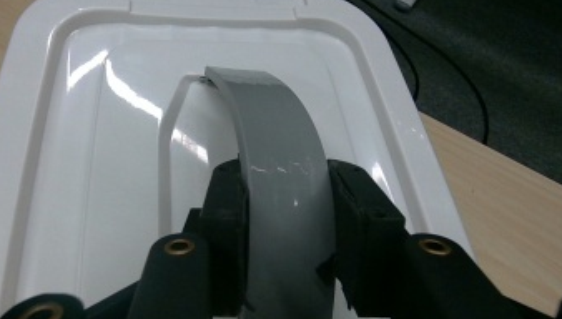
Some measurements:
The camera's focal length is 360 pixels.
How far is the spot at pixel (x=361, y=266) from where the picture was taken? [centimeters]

7.4 cm from the camera.

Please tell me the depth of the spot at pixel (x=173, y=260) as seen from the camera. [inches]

2.5 in from the camera.

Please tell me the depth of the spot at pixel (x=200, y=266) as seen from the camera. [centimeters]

I'd say 6.2 cm.

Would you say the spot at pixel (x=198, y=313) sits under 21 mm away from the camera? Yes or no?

No

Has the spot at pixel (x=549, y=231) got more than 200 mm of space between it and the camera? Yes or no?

Yes

